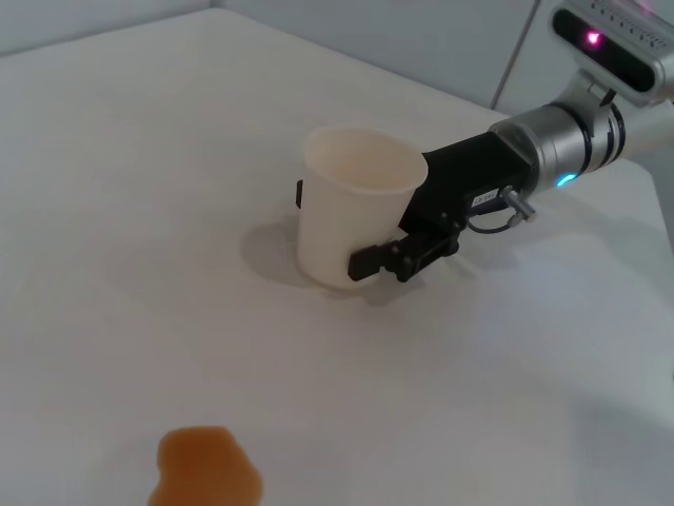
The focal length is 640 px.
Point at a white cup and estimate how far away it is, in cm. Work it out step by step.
Pixel: (363, 178)
Edges: (301, 205), (403, 210)
Size in pixels = sqrt((403 - 301)^2 + (210 - 205)^2) = 102 px
True size: about 6.0 cm
Distance from the camera = focal length * true size / size in pixels = 640 * 6.0 / 102 = 37.6 cm
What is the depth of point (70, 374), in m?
0.291
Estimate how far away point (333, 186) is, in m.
0.349
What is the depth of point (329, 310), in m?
0.382
